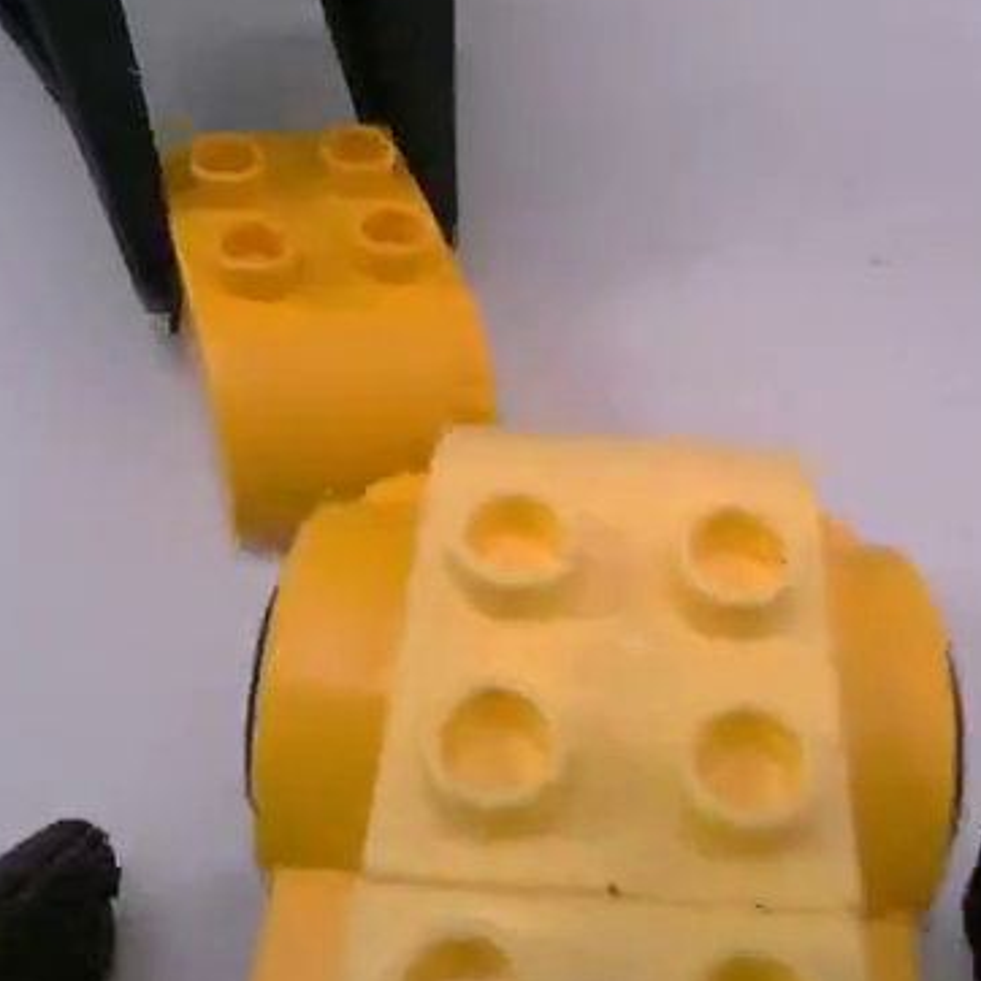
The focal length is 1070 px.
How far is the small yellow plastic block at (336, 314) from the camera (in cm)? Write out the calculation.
Actual span ≈ 3.2 cm
Opposite edges: (196, 347), (463, 285)
Span in pixels = √((463 - 196)² + (347 - 285)²) = 274 px
Distance = focal length × actual span / span in pixels = 1070 × 3.2 / 274 = 12.5 cm
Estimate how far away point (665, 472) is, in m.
0.083
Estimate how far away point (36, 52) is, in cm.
14.2
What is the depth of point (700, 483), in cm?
8.2
